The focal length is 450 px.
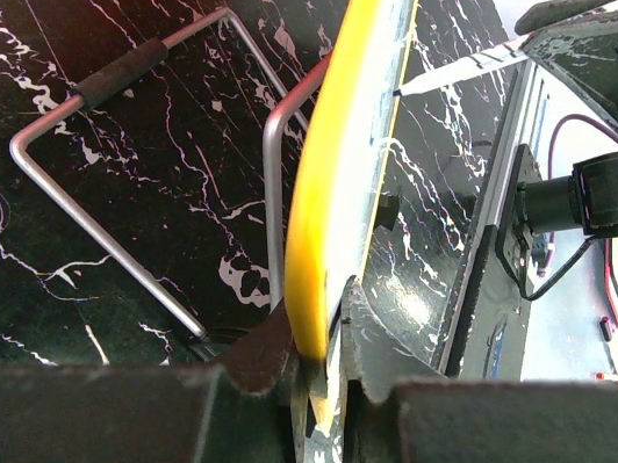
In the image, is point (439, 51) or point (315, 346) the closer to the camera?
point (315, 346)

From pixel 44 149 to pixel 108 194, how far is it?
1.16 inches

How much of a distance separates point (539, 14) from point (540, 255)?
44.4 cm

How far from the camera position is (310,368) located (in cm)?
10.3

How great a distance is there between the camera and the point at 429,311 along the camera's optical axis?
371 mm

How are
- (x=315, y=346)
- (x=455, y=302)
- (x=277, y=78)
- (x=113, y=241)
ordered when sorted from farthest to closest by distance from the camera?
(x=455, y=302) > (x=277, y=78) > (x=113, y=241) > (x=315, y=346)

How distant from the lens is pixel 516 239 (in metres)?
0.500

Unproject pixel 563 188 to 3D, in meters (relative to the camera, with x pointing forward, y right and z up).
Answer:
(0.494, 0.286, 0.048)

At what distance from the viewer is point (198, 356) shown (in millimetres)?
216

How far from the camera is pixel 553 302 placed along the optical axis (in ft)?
1.964

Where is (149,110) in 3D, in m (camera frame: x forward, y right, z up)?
(0.218, -0.076, 0.057)

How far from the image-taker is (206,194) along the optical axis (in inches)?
9.21

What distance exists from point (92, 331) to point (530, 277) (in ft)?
1.620

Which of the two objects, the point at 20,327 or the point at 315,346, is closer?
the point at 315,346

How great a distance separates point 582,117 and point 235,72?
680mm

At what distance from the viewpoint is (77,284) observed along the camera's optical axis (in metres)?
0.184

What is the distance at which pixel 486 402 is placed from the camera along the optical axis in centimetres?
3.3

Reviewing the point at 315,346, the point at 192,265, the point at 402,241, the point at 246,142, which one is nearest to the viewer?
the point at 315,346

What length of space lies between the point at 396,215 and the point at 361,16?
285 mm

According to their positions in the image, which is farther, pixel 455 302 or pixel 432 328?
pixel 455 302

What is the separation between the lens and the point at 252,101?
265 millimetres

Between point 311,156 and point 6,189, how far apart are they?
0.149 metres

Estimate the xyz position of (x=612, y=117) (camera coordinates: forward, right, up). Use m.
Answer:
(0.206, 0.143, 0.054)
